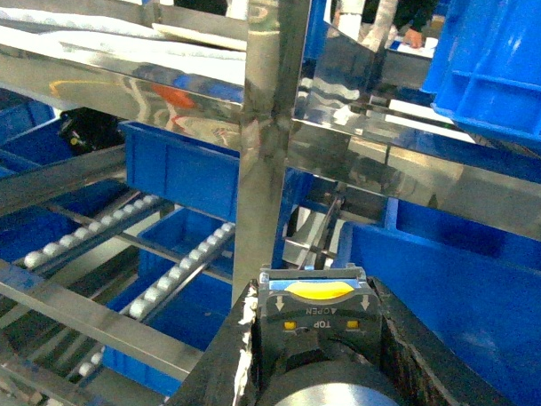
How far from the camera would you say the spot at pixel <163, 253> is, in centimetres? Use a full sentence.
From where the picture was taken, the spot at pixel <163, 253> is about 80.5 cm away.
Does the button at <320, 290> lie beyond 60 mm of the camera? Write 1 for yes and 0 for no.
1
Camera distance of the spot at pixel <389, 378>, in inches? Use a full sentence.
The z-distance from the camera to the spot at pixel <389, 378> is 3.0 in.
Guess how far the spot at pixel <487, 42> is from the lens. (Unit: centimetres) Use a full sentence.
Along the camera's viewing axis, the spot at pixel <487, 42> is 18.3 cm out.
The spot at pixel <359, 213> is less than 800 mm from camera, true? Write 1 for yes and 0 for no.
0
